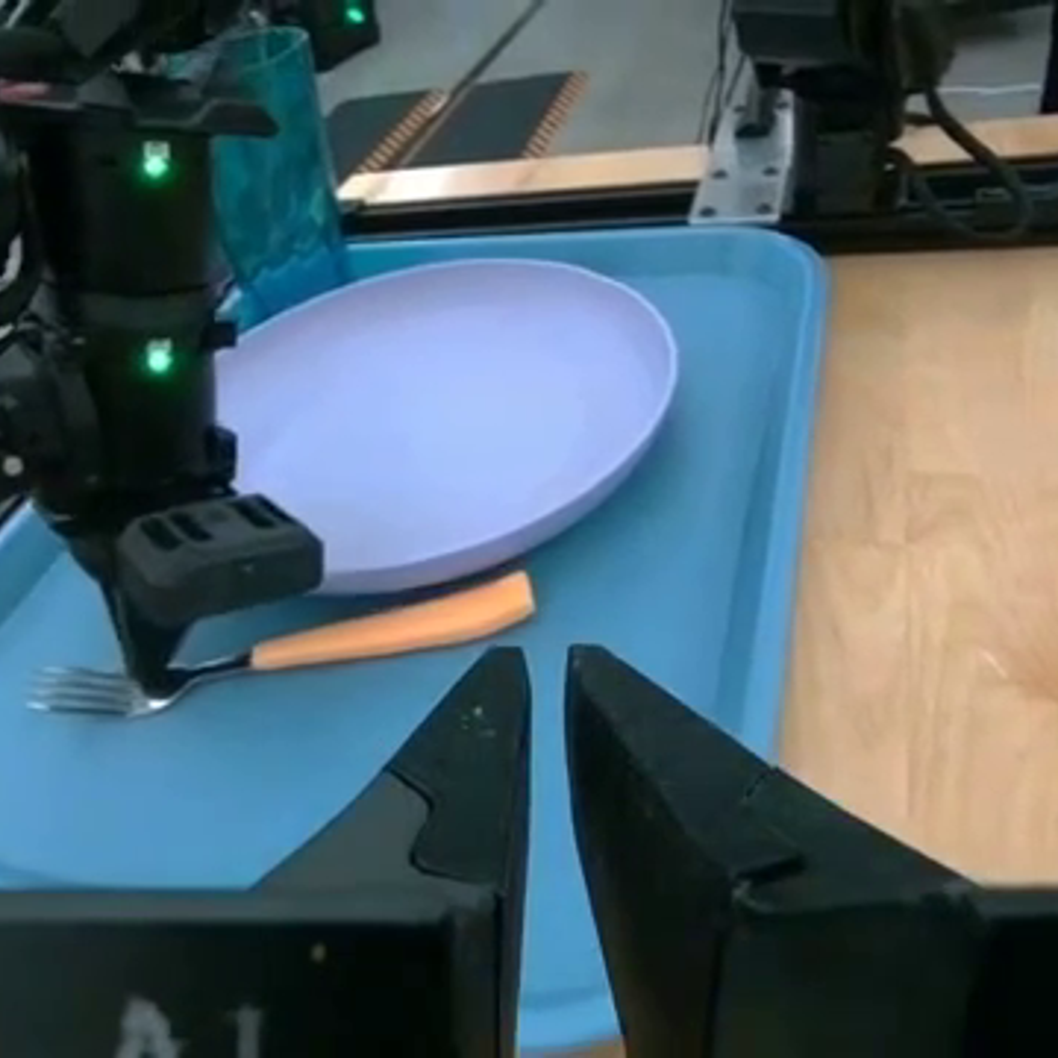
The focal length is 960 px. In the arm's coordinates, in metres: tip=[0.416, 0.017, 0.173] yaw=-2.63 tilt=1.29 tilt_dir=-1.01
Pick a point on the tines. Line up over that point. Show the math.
Tines: pixel (74, 697)
Where the gripper would land: below the picture
Error right in the picture ~ -0.201 m
Error up in the picture ~ 0.197 m
Picture right, in the arm's axes = (cos(yaw), sin(yaw)) = (cos(-2.63), sin(-2.63)) = (-0.872, -0.490)
Picture up, in the arm's axes = (-sin(yaw), cos(yaw)) = (0.490, -0.872)
Move = error right * picture right + error up * picture up = -0.201 * (-0.872, -0.490) + 0.197 * (0.490, -0.872) = (0.272, -0.073) m
Goal = tip + move = (0.416, 0.017) + (0.272, -0.073) = (0.688, -0.056) m
Length of the move = sqrt(0.272**2 + (-0.073)**2) = 0.282 m
Lined up before moving (within 0.02 m)? 0.282 >= 0.02, so no
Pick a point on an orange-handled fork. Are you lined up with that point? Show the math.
Orange-handled fork: pixel (362, 630)
Where the gripper would land: below the picture
Error right in the picture ~ -0.078 m
Error up in the picture ~ 0.202 m
Picture right, in the arm's axes = (cos(yaw), sin(yaw)) = (cos(-2.63), sin(-2.63)) = (-0.872, -0.490)
Picture up, in the arm's axes = (-sin(yaw), cos(yaw)) = (0.490, -0.872)
Move = error right * picture right + error up * picture up = -0.078 * (-0.872, -0.490) + 0.202 * (0.490, -0.872) = (0.167, -0.138) m
Goal = tip + move = (0.416, 0.017) + (0.167, -0.138) = (0.583, -0.121) m
Length of the move = sqrt(0.167**2 + (-0.138)**2) = 0.217 m
Lined up (within 0.02 m)? 0.217 >= 0.02, so no
